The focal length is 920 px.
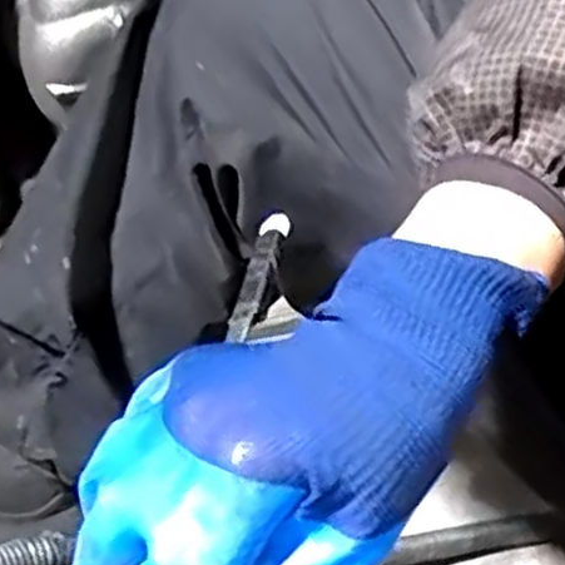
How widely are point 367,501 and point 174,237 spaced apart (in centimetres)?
25.6

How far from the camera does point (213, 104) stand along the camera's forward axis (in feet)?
1.42

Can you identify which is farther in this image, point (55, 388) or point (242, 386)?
point (55, 388)

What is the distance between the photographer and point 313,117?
0.42 meters

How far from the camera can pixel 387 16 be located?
0.41 metres

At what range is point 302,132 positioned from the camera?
0.43 meters

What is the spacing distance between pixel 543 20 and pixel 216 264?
0.22 meters

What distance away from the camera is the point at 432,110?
335mm

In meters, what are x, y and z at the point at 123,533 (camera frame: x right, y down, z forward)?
(-0.046, 0.072, 0.257)

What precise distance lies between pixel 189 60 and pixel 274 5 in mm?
44

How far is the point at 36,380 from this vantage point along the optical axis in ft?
1.89

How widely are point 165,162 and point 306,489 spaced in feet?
0.84

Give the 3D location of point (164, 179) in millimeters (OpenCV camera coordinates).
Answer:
(-60, -51, 477)

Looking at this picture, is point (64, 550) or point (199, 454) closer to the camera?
point (199, 454)

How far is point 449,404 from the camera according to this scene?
0.28 m

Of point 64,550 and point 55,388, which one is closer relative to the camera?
point 64,550

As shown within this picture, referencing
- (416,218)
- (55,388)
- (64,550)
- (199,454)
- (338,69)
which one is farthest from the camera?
(55,388)

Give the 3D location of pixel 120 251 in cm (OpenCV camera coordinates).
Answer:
(-8.9, -1.6, 51.1)

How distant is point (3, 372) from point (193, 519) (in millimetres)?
353

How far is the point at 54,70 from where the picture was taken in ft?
2.09

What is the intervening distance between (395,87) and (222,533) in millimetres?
234

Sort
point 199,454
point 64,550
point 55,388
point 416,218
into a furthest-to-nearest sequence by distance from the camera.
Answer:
point 55,388, point 64,550, point 416,218, point 199,454

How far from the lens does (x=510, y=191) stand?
0.32 metres
